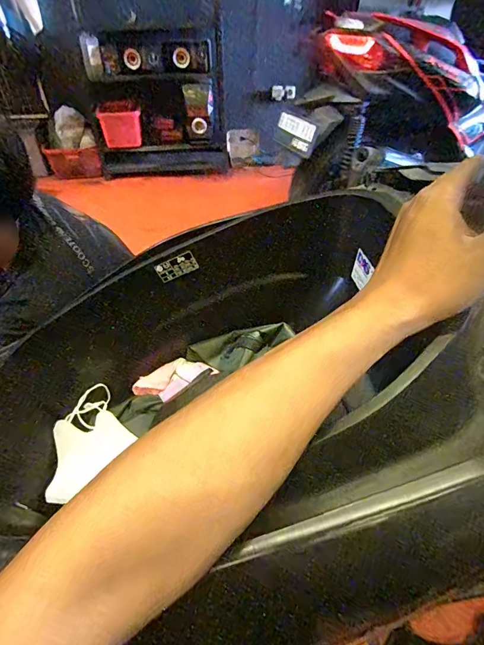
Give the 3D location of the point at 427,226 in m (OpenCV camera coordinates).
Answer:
(0.120, -0.062, 0.234)

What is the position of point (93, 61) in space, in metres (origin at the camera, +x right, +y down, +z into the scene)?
(-0.885, -1.556, 2.160)

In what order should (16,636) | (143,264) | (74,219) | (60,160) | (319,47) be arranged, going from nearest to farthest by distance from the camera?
(16,636) < (143,264) < (74,219) < (319,47) < (60,160)

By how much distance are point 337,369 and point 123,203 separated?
2.475 meters

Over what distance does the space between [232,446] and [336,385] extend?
73mm

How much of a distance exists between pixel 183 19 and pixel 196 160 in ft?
2.485

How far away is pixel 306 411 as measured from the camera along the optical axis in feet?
0.694

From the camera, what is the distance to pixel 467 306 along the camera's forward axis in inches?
9.38

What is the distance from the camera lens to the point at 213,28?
6.959ft

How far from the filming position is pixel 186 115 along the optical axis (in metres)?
2.350

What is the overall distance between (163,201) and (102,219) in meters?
0.425

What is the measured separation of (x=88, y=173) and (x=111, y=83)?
1.868 ft

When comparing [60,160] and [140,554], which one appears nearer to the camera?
[140,554]

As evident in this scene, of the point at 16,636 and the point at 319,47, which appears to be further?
the point at 319,47

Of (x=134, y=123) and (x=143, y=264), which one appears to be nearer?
(x=143, y=264)

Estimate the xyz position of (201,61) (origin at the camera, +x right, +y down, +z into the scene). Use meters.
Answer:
(-0.240, -1.564, 2.176)

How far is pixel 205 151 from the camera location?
8.229ft

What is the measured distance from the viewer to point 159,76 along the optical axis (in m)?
2.230

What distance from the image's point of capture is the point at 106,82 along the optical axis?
2.230 metres

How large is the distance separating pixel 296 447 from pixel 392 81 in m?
1.555

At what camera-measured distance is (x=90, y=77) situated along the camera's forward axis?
2.216m

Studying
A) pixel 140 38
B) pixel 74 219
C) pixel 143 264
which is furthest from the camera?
pixel 140 38

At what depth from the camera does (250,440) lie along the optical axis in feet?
0.647
